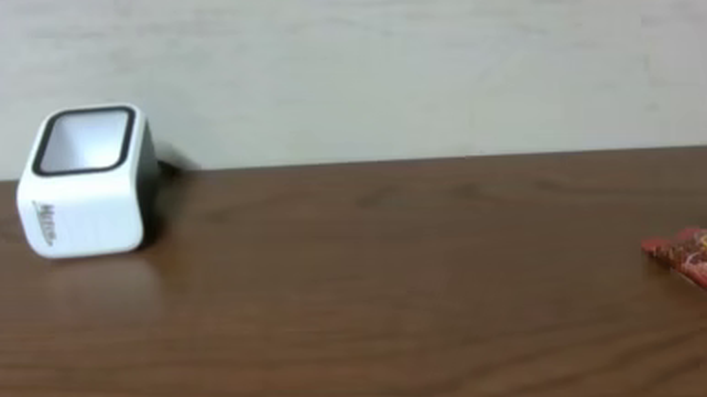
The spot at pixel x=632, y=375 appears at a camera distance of 0.323 meters.
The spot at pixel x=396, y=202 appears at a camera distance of 0.539 meters.
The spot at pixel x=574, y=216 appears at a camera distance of 0.492 meters.
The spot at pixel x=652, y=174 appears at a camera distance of 0.555 meters.
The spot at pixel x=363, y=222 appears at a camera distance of 0.511 meters.
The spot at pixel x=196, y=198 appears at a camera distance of 0.574 meters.
